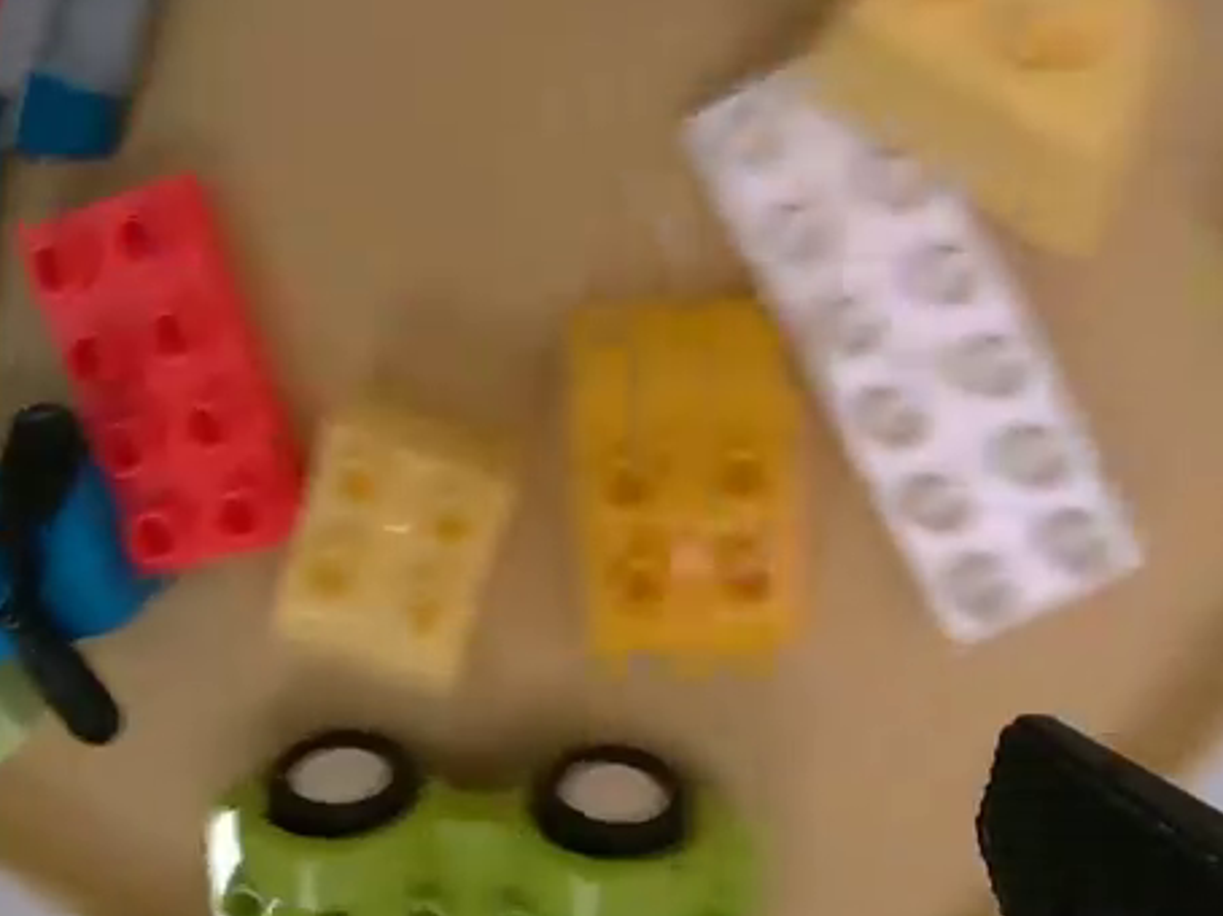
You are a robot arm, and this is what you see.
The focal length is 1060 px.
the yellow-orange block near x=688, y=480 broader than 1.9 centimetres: yes
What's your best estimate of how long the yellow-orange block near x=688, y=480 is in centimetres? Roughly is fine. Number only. 6
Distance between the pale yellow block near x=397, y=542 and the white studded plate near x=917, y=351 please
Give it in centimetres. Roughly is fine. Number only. 9
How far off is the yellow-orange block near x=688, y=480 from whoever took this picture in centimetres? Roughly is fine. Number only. 16
